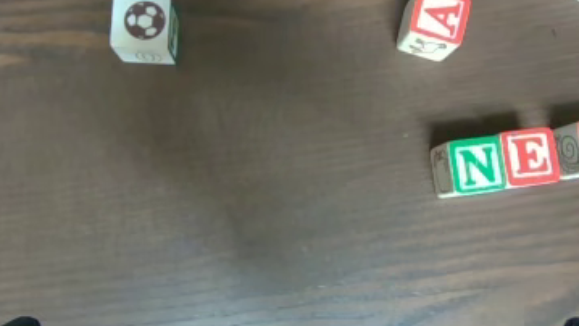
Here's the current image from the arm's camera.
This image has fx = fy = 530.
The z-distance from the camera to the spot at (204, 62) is 306 millimetres.
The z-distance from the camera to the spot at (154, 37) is 275 millimetres.
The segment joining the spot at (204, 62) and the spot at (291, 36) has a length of 54 millimetres.
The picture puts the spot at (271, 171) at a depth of 301 millimetres.
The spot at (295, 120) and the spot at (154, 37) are 90 millimetres apart.
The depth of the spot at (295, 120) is 305 millimetres.
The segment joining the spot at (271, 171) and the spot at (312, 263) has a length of 57 millimetres.
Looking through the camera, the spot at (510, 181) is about 279 millimetres away.
